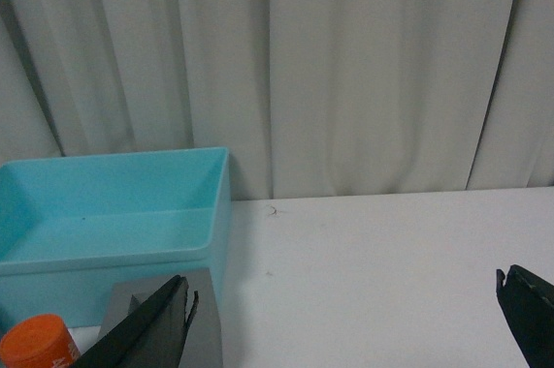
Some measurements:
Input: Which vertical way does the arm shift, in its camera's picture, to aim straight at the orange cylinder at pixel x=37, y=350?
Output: Move down in the image.
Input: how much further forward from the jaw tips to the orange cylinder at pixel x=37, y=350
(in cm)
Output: Close to 11.6 cm.
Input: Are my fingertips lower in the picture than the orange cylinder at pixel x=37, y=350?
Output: No.
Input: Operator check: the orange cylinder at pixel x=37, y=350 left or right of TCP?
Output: Left for the orange cylinder at pixel x=37, y=350.
